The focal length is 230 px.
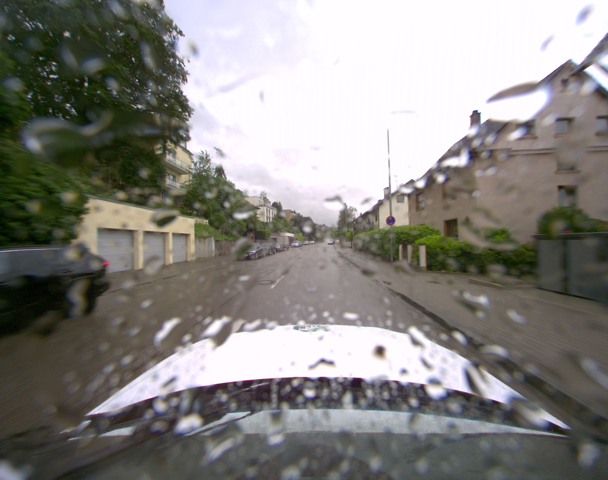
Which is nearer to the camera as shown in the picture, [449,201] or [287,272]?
[287,272]

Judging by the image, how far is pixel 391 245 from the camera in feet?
48.0

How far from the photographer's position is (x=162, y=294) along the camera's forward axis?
7533mm

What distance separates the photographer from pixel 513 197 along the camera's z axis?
43.0 ft

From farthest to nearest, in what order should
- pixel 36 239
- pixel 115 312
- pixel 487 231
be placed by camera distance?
pixel 487 231
pixel 36 239
pixel 115 312

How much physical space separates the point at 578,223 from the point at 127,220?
2240 cm

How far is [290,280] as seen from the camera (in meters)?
8.50

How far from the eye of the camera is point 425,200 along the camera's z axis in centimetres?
1984

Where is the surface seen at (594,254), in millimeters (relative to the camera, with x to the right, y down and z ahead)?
(5780, 317, 4597)

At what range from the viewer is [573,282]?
494 cm

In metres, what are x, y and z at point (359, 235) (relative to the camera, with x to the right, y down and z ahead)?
(6.10, -0.32, 27.18)

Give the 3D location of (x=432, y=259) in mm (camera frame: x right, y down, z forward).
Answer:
(5850, 960, 10668)

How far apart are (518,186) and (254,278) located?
15.5 meters

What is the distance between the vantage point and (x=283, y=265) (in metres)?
13.4

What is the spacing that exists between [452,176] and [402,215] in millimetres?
23407

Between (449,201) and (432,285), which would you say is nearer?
(432,285)

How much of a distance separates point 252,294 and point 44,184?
845cm

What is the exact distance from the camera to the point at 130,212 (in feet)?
42.1

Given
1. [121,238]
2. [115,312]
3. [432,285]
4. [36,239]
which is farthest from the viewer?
[121,238]

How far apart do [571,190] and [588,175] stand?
1.03 m

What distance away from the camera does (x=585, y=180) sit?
42.2 feet

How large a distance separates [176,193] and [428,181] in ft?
105

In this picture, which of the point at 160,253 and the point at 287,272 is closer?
the point at 287,272
